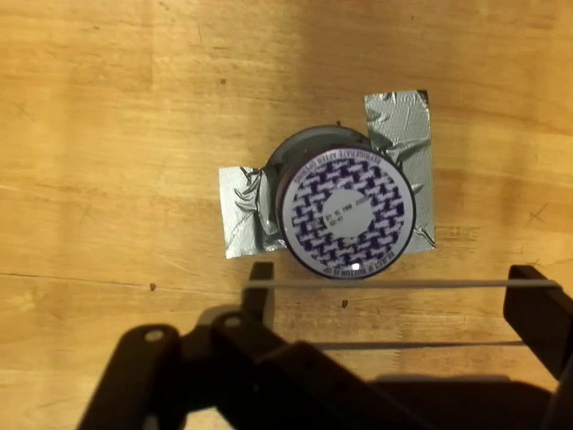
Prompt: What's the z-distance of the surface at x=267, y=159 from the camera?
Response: around 33.8 cm

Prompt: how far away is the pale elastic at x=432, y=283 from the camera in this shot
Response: around 34.6 cm

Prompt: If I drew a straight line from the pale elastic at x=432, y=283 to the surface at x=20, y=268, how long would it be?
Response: around 32.2 cm

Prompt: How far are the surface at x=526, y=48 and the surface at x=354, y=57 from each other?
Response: around 13.1 cm

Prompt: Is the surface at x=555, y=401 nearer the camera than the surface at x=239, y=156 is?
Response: yes

